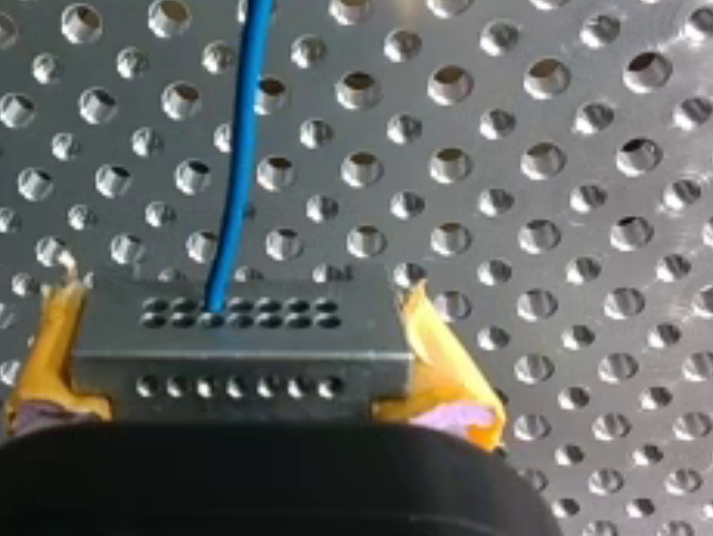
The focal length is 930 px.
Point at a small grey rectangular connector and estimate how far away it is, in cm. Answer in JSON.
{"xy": [299, 357], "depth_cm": 11.5}
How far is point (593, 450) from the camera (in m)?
0.252
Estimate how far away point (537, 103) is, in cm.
20.5
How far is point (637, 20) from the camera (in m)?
0.193
